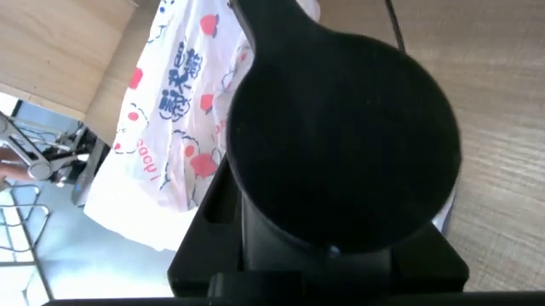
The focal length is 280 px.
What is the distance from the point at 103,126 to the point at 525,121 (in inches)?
27.57

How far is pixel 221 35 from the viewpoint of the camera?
372 mm

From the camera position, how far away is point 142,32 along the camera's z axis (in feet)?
2.189

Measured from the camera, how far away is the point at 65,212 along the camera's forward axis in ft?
7.403

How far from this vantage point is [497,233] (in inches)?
7.39

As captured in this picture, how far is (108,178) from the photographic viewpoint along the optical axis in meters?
0.309

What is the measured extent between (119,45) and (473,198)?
2.584ft

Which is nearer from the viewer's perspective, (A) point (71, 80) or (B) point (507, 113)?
(B) point (507, 113)

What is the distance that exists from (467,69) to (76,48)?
30.25 inches

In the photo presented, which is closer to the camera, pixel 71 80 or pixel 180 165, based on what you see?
pixel 180 165

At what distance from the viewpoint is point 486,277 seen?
184mm

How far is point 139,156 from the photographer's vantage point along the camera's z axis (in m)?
0.328

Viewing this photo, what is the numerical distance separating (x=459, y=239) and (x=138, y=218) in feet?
1.043

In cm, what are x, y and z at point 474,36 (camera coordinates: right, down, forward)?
(17.0, -9.7, 23.7)

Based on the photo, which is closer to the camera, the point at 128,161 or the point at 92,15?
the point at 128,161

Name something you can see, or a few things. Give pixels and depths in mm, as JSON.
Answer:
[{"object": "shopping bag", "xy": [174, 127], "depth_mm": 374}]

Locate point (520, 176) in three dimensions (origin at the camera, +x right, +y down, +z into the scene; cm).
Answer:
(16.7, 1.7, 19.0)

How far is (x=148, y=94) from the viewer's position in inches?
13.09
